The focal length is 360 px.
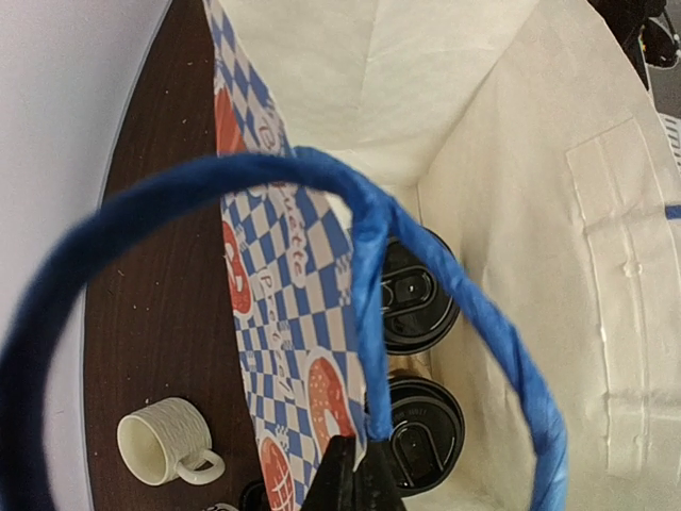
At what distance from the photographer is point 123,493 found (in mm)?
446

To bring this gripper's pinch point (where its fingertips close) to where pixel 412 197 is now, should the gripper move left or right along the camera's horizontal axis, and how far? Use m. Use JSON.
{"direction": "right", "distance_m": 0.063}

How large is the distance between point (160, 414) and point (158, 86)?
50.1 cm

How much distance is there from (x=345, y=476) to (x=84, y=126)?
65.9 centimetres

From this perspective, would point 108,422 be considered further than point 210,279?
Yes

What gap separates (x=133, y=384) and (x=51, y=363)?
0.188 m

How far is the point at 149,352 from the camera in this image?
440mm

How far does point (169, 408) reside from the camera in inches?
15.00

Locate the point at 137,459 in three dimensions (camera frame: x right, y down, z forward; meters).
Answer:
(-0.269, 0.245, 0.354)

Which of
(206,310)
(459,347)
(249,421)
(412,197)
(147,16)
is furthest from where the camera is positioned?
(147,16)

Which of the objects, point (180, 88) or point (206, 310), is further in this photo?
point (180, 88)

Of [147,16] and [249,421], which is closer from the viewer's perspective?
[249,421]

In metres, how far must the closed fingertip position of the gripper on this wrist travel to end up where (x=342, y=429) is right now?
0.008

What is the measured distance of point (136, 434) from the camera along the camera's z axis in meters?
0.366

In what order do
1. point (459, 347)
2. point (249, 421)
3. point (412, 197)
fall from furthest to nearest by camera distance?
point (249, 421)
point (412, 197)
point (459, 347)

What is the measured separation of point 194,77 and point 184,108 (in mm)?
55

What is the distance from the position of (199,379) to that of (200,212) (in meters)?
0.215

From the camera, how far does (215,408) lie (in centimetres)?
40.6

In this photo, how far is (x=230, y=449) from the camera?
0.396 metres

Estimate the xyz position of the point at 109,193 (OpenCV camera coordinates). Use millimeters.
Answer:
(-400, -121, 494)

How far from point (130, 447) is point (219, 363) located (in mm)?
170

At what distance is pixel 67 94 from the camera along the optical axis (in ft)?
1.344

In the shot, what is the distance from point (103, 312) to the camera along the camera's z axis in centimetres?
47.4

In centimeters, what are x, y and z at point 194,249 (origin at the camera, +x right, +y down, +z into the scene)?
(-20.1, -2.1, 43.1)

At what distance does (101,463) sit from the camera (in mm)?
463

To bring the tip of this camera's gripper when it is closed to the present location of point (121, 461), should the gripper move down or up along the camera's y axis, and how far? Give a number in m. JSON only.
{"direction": "down", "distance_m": 0.269}

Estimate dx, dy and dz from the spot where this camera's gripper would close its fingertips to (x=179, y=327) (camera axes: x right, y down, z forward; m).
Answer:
(-0.225, 0.027, 0.335)
